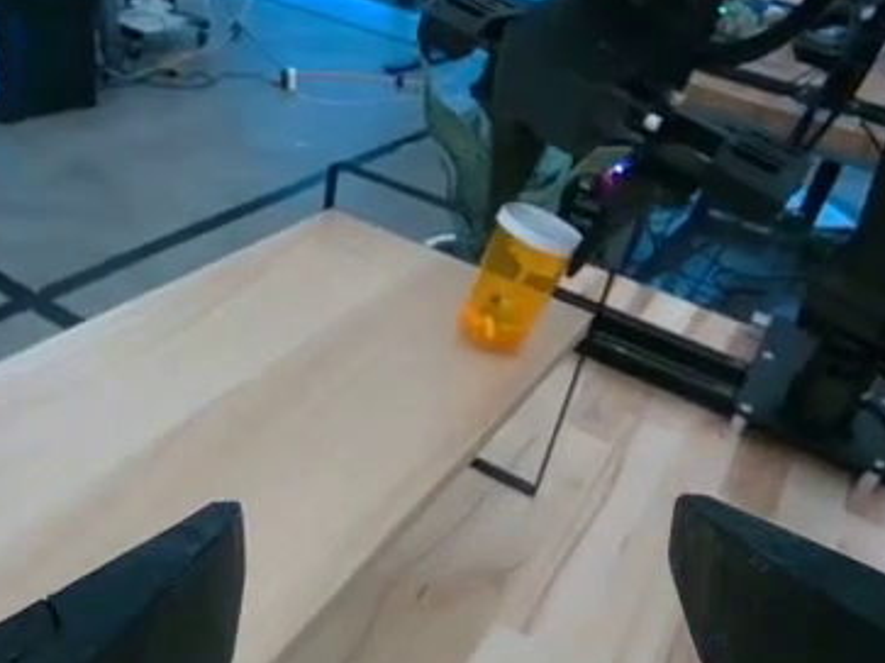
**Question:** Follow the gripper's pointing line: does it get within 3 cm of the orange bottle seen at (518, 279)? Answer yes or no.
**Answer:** no

